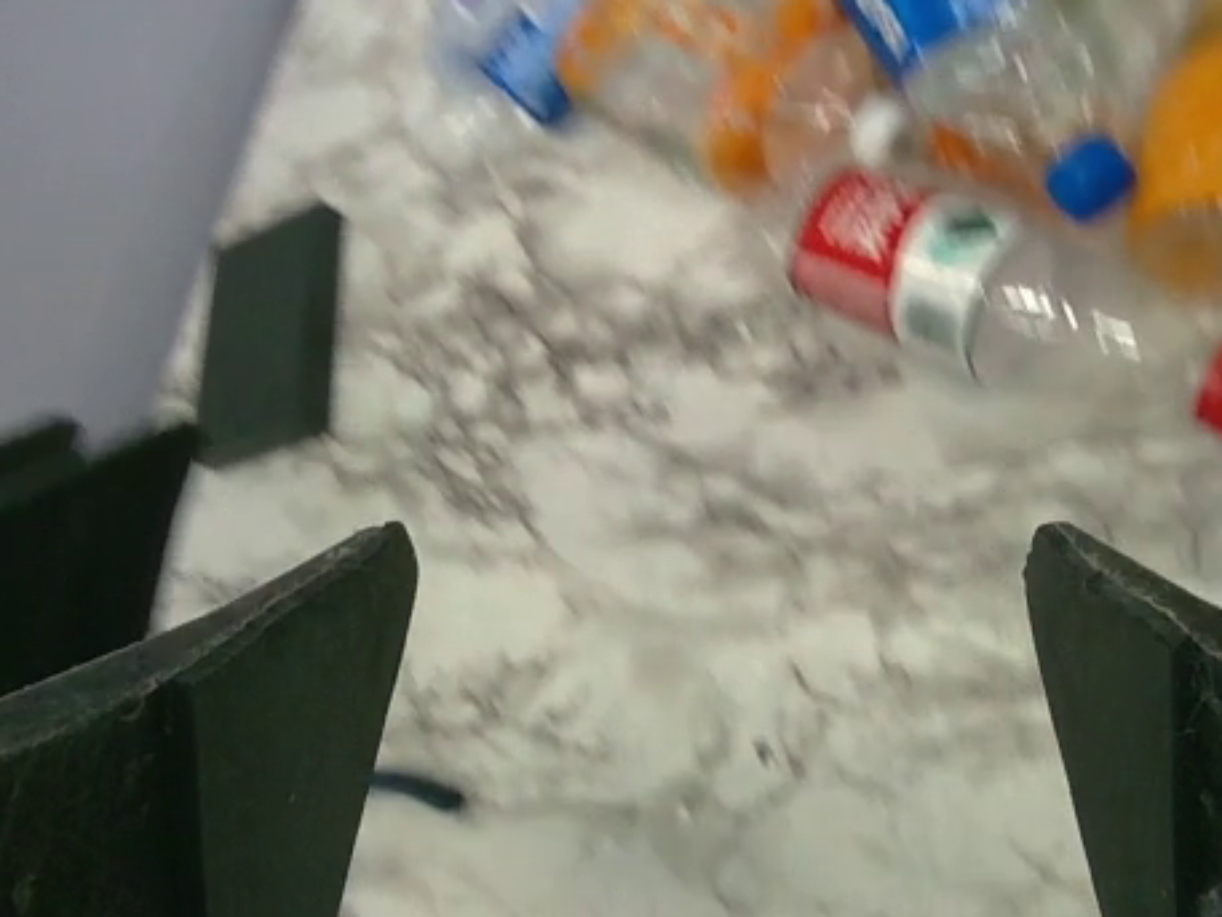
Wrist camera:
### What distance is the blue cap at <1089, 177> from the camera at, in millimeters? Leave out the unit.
383

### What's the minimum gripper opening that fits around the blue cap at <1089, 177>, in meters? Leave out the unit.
0.029

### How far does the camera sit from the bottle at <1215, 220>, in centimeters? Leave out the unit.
36.5

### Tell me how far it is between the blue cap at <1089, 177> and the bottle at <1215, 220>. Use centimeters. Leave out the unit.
4.6

